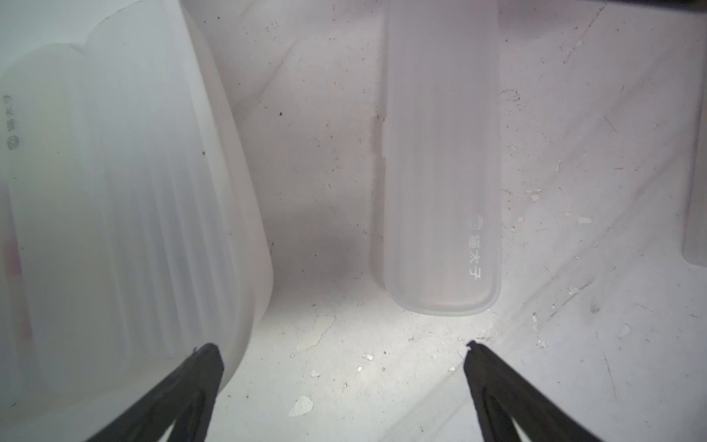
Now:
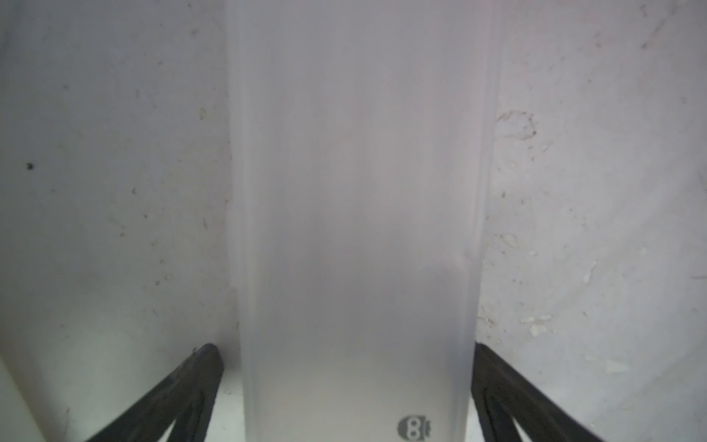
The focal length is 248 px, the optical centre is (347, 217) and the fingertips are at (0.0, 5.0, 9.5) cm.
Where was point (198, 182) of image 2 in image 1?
[359, 121]
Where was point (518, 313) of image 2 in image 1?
[523, 187]
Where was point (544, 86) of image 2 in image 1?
[520, 79]
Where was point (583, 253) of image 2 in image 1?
[553, 156]
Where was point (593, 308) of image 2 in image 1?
[564, 185]
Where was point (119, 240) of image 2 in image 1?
[317, 148]
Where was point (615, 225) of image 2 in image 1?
[567, 142]
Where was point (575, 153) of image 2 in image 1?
[540, 107]
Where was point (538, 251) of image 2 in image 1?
[529, 154]
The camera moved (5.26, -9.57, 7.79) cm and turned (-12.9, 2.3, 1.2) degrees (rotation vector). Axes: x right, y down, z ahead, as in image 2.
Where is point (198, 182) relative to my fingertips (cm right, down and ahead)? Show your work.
Match in image 1: (359, 121)
Lens distortion: small
With the camera's turn undone = (359, 121) rotated by (12.9, -2.3, -1.2) degrees = (347, 49)
Shift in x = 347 - 198 = 149 px
Pixels from centre = 347 - 347 = 0 px
Depth = (focal length · move right - pixels from centre · move ahead) / shift = (248 · 5.26 - 0 · 7.79) / 149 = (1304.48 - 0) / 149 = 1304.48 / 149 = 8.8 cm
Right of the camera = (x - centre x) · depth / focal length = (198 - 347) · 8.8 / 248 = -5.3 cm
Down from the camera = (y - centre y) · depth / focal length = (182 - 217) · 8.8 / 248 = -1.2 cm
Offset = (right, down, depth) - fingertips = (-5.3, -1.2, 8.8) - (0.0, 5.0, 9.5) = (-5.3, -6.2, -0.7) cm
Between the fingers? no
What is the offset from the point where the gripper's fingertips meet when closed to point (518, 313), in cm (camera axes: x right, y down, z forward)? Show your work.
Match in image 1: (523, 187)
Lens distortion: small
With the camera's turn undone = (523, 187) rotated by (12.9, -2.3, -1.2) degrees = (516, 126)
Shift in y = 126 - 313 = -187 px
Pixels from centre = 126 - 217 = -91 px
Depth = (focal length · move down - pixels from centre · move ahead) / shift = (248 · (-9.57) - (-91) · 7.79) / (-187) = (-2373.36 - (-708.89)) / (-187) = -1664.47 / (-187) = 8.9 cm
Right of the camera ≈ 6.1 cm
Down from the camera ≈ 3.2 cm
Offset = (right, down, depth) - fingertips = (6.1, 3.2, 8.9) - (0.0, 5.0, 9.5) = (6.1, -1.8, -0.6) cm
Between the fingers? no
